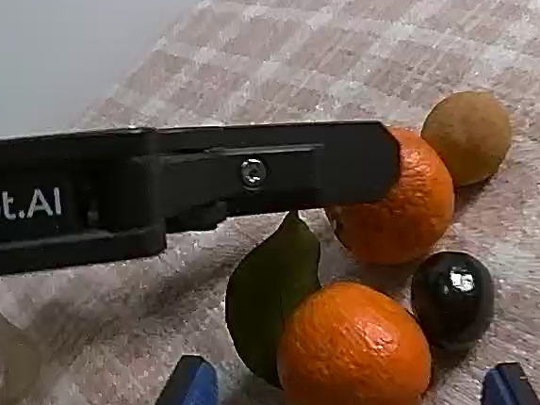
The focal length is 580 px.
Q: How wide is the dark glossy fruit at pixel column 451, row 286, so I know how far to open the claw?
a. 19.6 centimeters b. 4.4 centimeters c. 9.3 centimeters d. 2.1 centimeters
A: d.
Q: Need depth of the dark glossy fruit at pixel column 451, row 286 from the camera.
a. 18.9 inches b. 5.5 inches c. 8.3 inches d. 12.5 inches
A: b.
